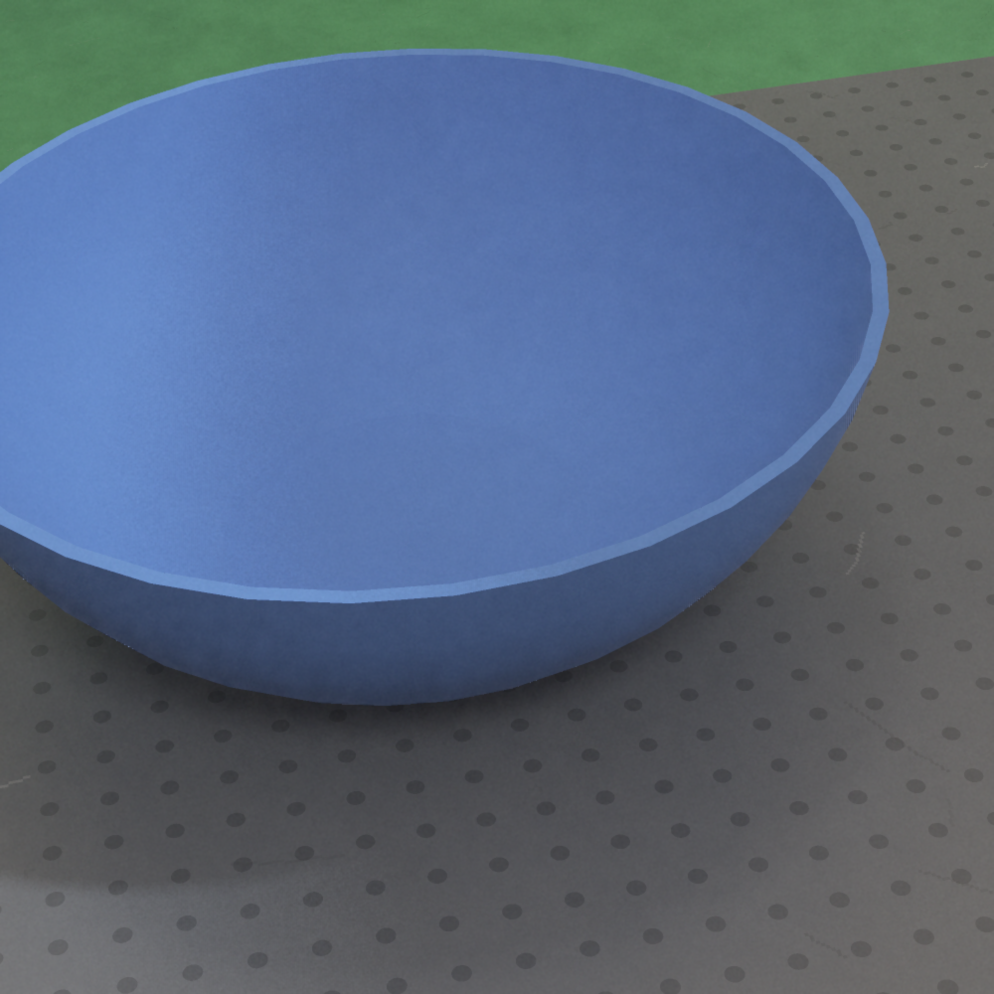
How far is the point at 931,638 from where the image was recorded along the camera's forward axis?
428 mm

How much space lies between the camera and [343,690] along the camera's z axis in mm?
372

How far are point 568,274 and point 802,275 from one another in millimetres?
67

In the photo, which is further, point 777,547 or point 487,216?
point 487,216

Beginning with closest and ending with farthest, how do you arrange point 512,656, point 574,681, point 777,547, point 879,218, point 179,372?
point 512,656 < point 574,681 < point 777,547 < point 179,372 < point 879,218

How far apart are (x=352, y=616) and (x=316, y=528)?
0.113m

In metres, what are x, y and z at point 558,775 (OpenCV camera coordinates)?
(0.012, 0.052, 0.402)

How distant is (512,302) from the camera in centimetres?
49.7

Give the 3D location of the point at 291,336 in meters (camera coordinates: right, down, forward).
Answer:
(-0.048, -0.037, 0.495)

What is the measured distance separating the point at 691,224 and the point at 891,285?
7.6 cm

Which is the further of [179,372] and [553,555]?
[179,372]

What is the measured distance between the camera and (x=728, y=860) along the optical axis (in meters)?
0.384

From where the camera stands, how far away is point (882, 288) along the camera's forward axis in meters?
0.407

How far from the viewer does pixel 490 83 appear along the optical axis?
1.613 ft

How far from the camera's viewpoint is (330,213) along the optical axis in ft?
1.639

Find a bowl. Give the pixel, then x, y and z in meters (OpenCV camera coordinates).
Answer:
(416, 366), at (-0.019, -0.030, 0.496)

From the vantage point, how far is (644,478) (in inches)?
18.14

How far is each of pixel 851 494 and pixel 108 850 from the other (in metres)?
0.177
